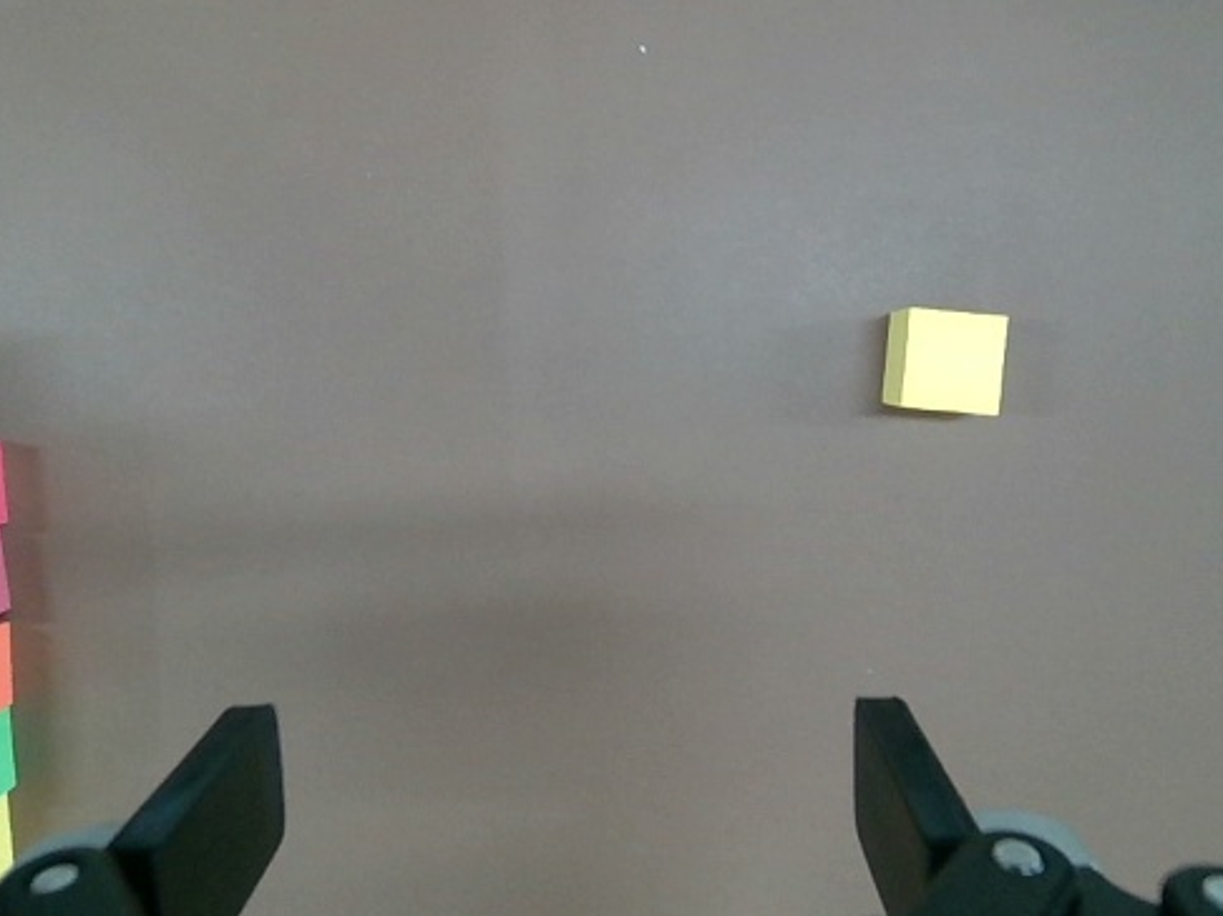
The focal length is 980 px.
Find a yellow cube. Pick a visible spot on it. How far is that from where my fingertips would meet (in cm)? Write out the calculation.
Where the fingertips would meet: at (568, 718), depth: about 16.4 cm
Yellow cube: at (947, 353), depth: about 60.1 cm
Ahead = object depth - fingertip depth = 60.1 - 16.4 = 43.7 cm
Right of the fingertips: about 20.5 cm
Down from the fingertips: about -6.6 cm
Total distance = sqrt(ahead^2 + right^2 + down^2) = sqrt(43.7^2 + 20.5^2 + (-6.6)^2) = 48.7 cm
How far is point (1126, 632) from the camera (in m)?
0.65
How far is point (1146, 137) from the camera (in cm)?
64.8
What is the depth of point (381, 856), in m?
0.68
